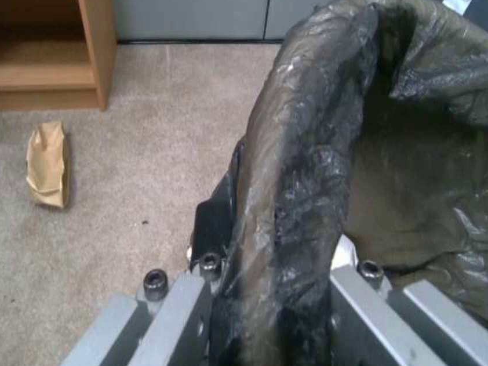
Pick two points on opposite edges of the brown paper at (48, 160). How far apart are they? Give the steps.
Actual size ≈ 19.4 cm
Edges: (48, 122), (48, 205)
Size in pixels = 205 − 122 = 83 px
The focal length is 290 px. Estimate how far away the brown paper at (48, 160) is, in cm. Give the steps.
Depth = focal length × actual size ÷ size in pixels = 290 × 19.4 ÷ 83 = 67.8 cm
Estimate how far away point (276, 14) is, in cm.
112.0
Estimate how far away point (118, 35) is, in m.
1.085
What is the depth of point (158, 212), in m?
0.686
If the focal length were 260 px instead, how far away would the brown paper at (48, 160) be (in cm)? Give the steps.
Depth = focal length × actual size ÷ size in pixels = 260 × 19.4 ÷ 83 = 60.8 cm
